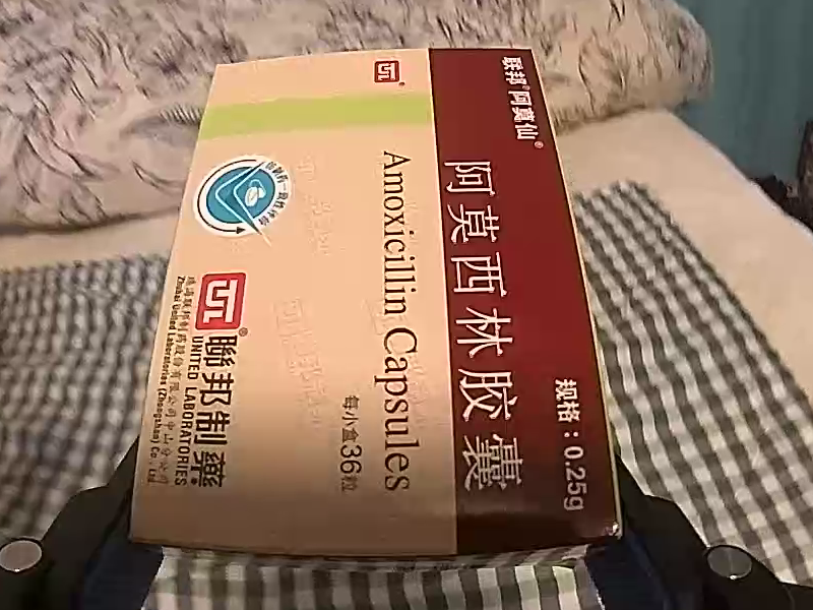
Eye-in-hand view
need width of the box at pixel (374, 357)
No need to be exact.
3 inches
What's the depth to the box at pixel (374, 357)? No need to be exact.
4 inches
